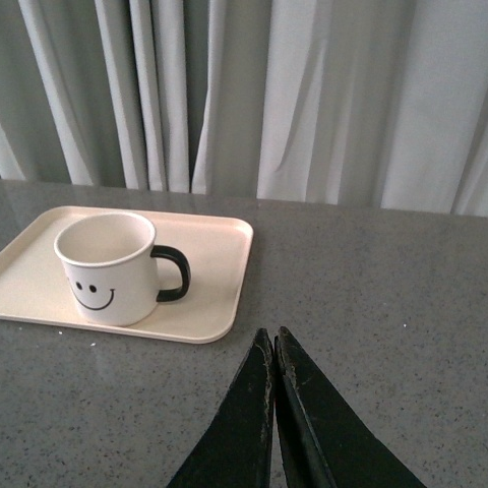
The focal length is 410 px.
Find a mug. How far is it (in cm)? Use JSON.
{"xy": [108, 251], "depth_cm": 44.0}
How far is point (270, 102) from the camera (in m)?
0.525
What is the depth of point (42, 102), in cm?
63.0
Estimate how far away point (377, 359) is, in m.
0.377
